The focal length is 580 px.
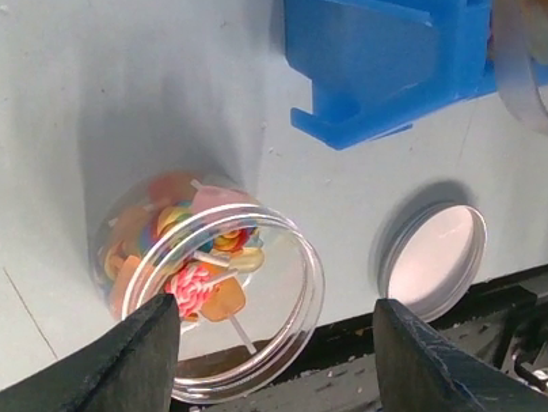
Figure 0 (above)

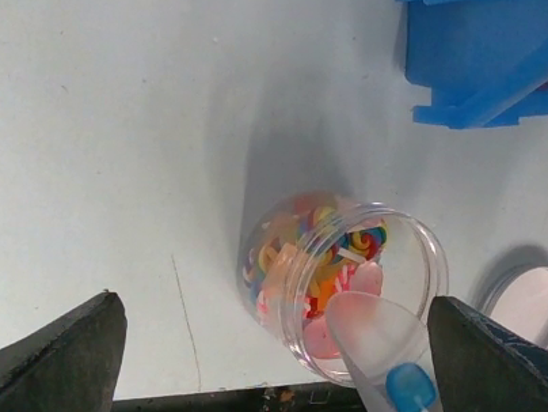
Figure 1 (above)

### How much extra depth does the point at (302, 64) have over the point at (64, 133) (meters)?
0.04

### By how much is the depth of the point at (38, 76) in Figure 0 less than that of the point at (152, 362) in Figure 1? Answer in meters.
0.07

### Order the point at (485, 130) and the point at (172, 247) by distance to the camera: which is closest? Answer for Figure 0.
point at (172, 247)

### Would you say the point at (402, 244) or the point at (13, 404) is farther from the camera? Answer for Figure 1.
point at (402, 244)

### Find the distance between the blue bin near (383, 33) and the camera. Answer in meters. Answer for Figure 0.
0.19

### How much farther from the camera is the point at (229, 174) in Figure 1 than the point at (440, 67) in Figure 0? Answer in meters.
0.11

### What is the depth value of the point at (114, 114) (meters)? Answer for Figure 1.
0.25

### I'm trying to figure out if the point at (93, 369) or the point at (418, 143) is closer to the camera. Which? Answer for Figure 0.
point at (93, 369)

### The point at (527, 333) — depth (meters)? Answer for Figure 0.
0.49

